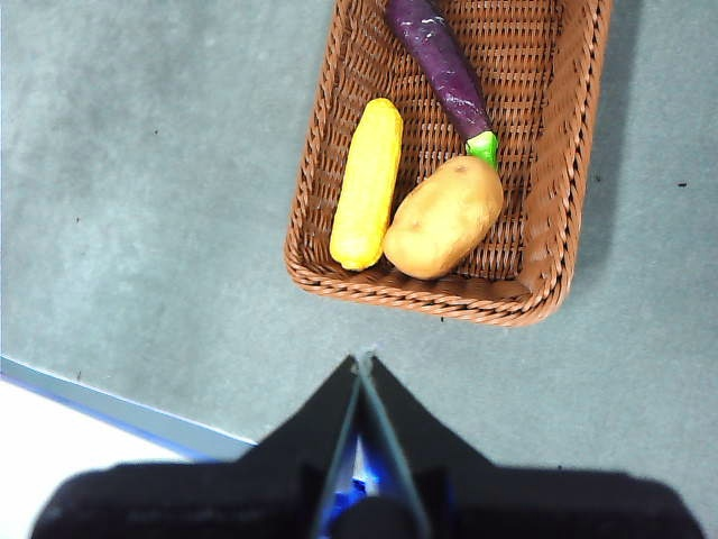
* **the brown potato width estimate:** 5.5 centimetres
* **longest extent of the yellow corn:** 13.2 centimetres
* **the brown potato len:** 9.0 centimetres
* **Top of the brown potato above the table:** 7.1 centimetres
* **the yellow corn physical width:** 3.7 centimetres
